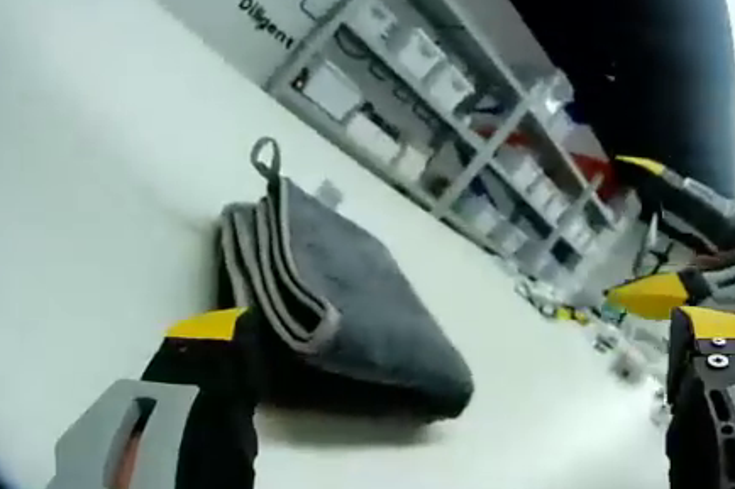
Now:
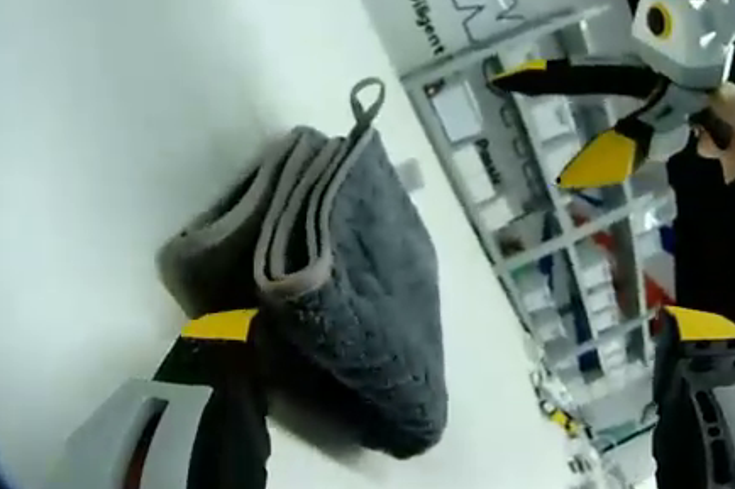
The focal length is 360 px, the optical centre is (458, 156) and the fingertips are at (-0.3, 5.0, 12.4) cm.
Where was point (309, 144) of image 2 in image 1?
[245, 221]
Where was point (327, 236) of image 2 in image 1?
[313, 289]
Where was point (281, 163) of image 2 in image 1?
[235, 247]
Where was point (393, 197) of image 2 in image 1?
[328, 222]
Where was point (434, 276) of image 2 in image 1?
[393, 263]
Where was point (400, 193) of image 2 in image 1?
[331, 216]
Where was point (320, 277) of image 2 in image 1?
[335, 322]
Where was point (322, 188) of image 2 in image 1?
[279, 252]
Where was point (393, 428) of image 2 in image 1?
[435, 397]
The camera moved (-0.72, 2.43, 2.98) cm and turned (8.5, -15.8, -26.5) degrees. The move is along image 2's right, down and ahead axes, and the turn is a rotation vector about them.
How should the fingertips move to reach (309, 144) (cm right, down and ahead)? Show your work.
In image 1: (245, 221)
Lens distortion: too large to triangulate
Depth ≈ 22.1 cm
Right of the camera ≈ -9.7 cm
Down from the camera ≈ -0.8 cm
Offset = (right, down, depth) − fingertips = (-9.7, -0.8, 22.1) − (-0.3, 5.0, 12.4) = (-9.4, -5.8, 9.7) cm
Would the fingertips close on that exact spot? no
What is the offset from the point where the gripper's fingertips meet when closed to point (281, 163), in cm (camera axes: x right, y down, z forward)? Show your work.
In image 1: (235, 247)
Lens distortion: too large to triangulate
Depth ≈ 19.4 cm
Right of the camera ≈ -10.4 cm
Down from the camera ≈ 0.4 cm
Offset = (right, down, depth) − fingertips = (-10.4, 0.4, 19.4) − (-0.3, 5.0, 12.4) = (-10.1, -4.6, 7.0) cm
Would the fingertips close on that exact spot? no
